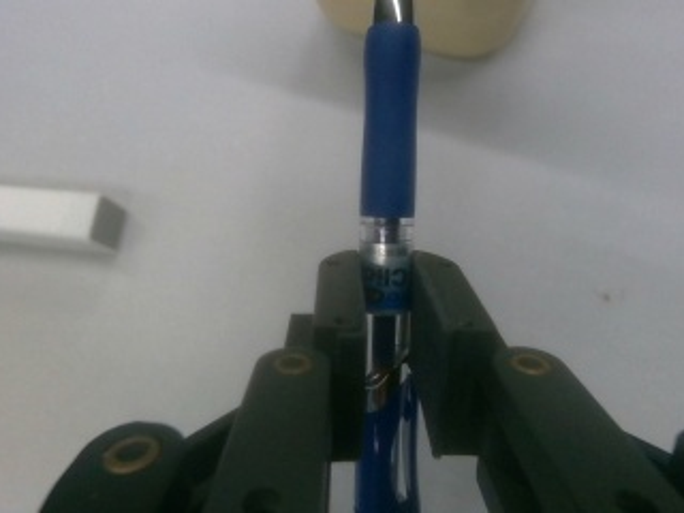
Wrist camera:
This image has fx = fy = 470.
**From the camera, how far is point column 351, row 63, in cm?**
19.5cm.

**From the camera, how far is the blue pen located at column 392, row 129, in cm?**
9.3cm.

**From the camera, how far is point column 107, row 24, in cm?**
22.2cm.

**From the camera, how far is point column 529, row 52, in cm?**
18.3cm.

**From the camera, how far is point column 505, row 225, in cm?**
16.7cm.

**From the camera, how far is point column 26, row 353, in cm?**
18.3cm.

